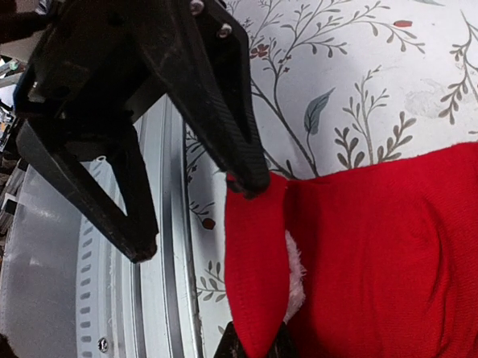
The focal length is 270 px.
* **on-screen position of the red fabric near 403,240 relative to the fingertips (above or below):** above
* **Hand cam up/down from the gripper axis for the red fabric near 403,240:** up
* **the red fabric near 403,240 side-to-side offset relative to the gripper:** 0.05m right
